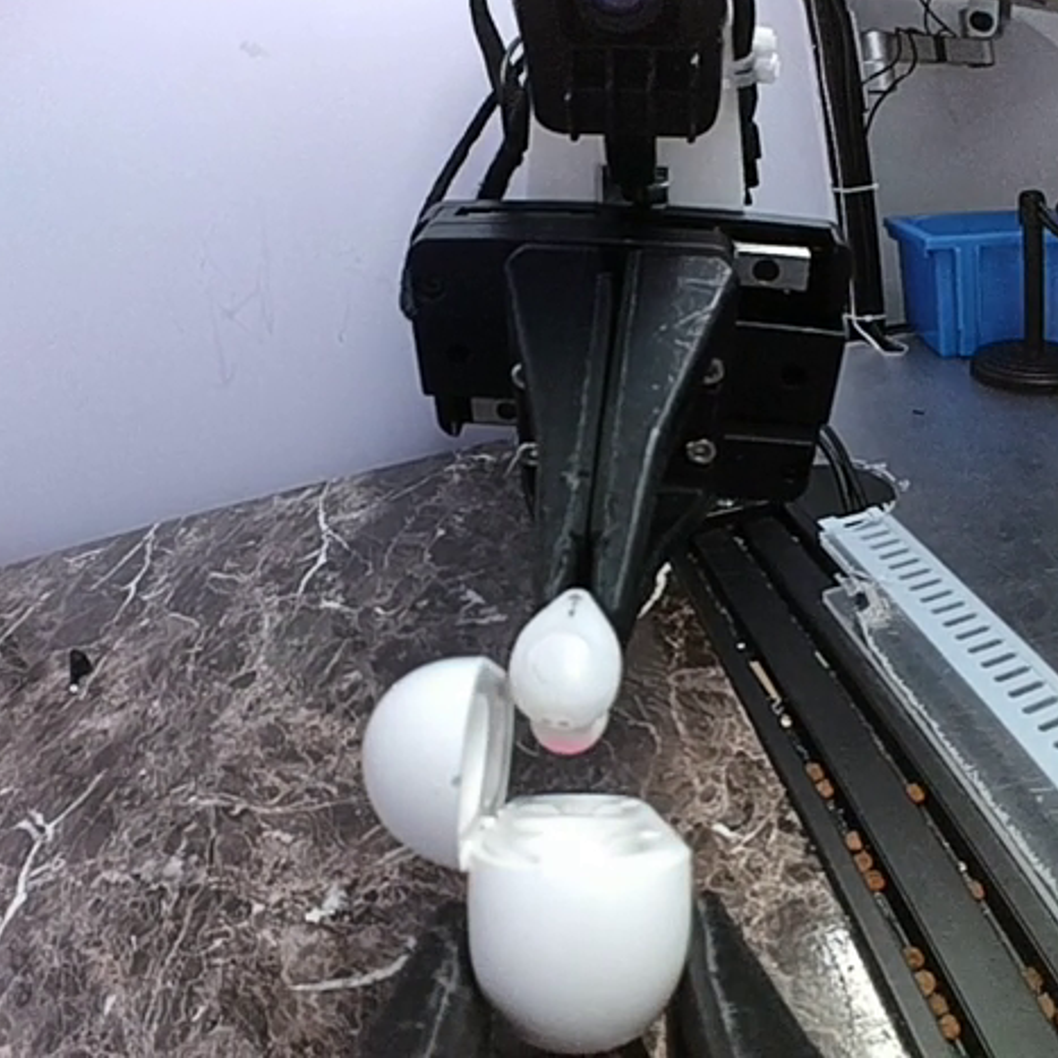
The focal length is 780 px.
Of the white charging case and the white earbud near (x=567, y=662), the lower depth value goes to the white charging case.
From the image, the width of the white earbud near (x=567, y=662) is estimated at 1.7 cm.
